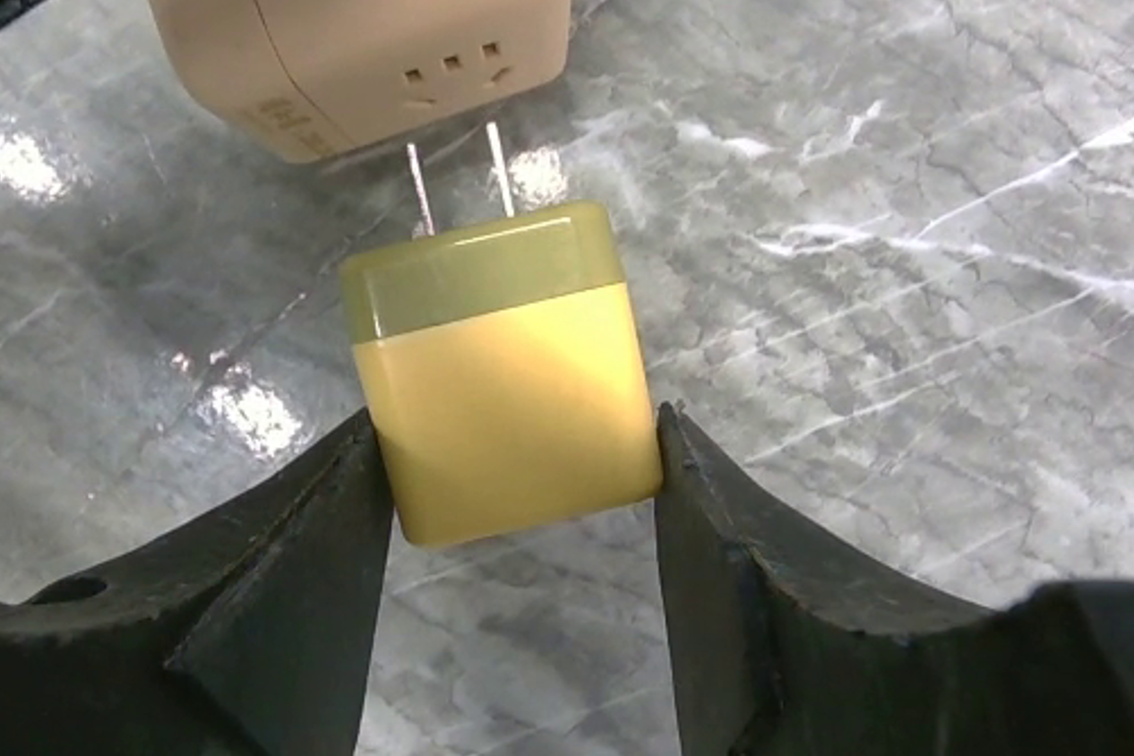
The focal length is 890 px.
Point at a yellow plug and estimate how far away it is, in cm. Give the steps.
Location: (494, 331)
Edges: (355, 363), (629, 299)
Size in pixels = sqrt((629 - 355)^2 + (363 - 299)^2) = 281 px
True size ≈ 4.1 cm
Depth = focal length * true size / size in pixels = 890 * 4.1 / 281 = 13.0 cm
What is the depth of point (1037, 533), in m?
0.17
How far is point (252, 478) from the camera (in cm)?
17.4
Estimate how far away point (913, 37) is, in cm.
17.6
